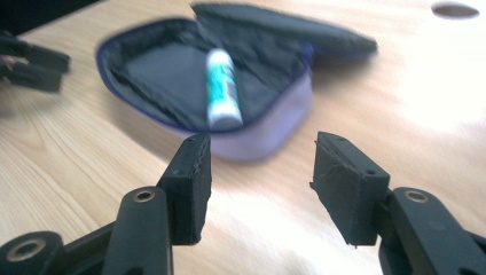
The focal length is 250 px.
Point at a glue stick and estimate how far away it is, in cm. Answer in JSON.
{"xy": [225, 119], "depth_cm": 18.5}
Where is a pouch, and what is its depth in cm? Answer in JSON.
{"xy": [150, 60], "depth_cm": 28.8}
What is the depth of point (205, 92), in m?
0.24
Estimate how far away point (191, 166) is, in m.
0.07
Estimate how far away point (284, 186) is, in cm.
17.5
